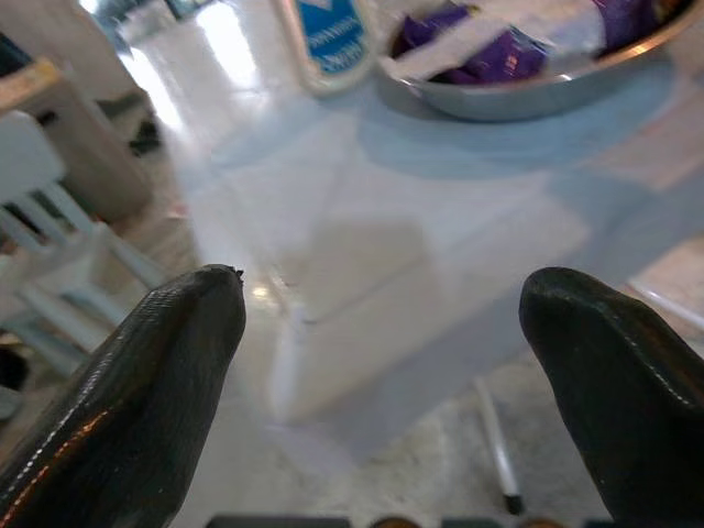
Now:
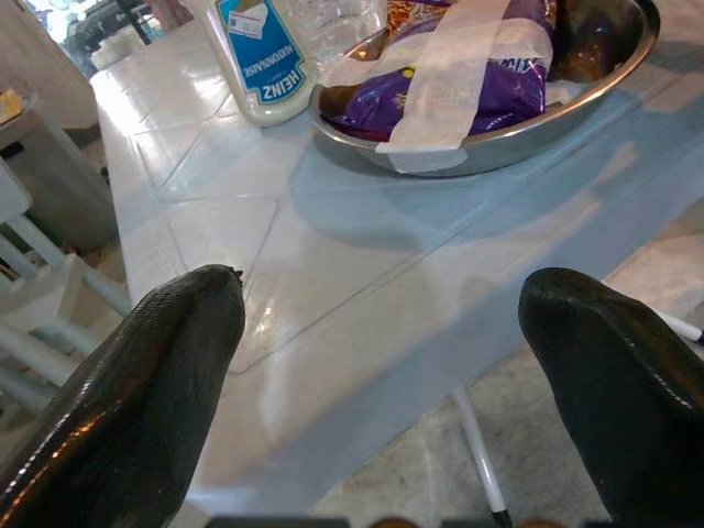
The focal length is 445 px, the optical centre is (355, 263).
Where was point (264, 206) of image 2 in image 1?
[328, 172]
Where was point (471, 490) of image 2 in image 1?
[484, 473]
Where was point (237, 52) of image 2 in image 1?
[305, 20]
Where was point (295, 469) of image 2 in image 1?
[370, 412]
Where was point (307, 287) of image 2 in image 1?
[378, 248]
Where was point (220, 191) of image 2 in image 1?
[281, 157]
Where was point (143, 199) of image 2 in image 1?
[202, 163]
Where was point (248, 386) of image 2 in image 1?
[325, 335]
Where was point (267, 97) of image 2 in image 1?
[330, 68]
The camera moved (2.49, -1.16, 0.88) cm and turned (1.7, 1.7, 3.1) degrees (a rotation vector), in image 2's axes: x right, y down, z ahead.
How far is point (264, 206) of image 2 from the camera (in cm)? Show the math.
In image 1: (328, 172)
Lens distortion: small
Corrected for the turn = (328, 172) rotated by (-1.7, -1.7, -3.1) degrees = (310, 187)
Parallax in x = 310 - 264 = 46 px
Pixels from centre = 310 - 355 = -45 px
Depth = (focal length * move right - pixels from centre * move ahead) / parallax = (445 * 2.49 - (-45) * 0.88) / 46 = (1108.05 - (-39.6)) / 46 = 1147.65 / 46 = 24.9 cm
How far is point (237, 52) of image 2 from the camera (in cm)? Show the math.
In image 1: (305, 20)
Lens distortion: small
Corrected for the turn = (305, 20) rotated by (-1.7, -1.7, -3.1) degrees = (280, 39)
Parallax in x = 280 - 237 = 43 px
Pixels from centre = 280 - 355 = -75 px
Depth = (focal length * move right - pixels from centre * move ahead) / parallax = (445 * 2.49 - (-75) * 0.88) / 43 = (1108.05 - (-66)) / 43 = 1174.05 / 43 = 27.3 cm
